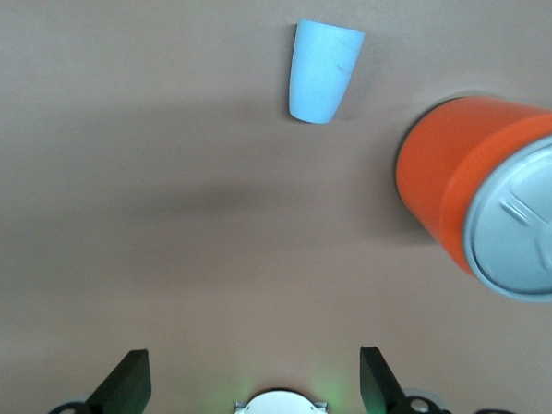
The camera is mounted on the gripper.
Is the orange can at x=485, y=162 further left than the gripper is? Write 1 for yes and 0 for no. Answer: 0
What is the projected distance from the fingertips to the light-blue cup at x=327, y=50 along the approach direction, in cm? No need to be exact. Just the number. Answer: 25
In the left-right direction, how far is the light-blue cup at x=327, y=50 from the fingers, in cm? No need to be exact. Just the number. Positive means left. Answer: -7
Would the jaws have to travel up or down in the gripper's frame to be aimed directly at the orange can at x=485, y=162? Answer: up
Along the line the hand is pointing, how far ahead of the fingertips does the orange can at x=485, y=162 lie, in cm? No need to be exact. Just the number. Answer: 16
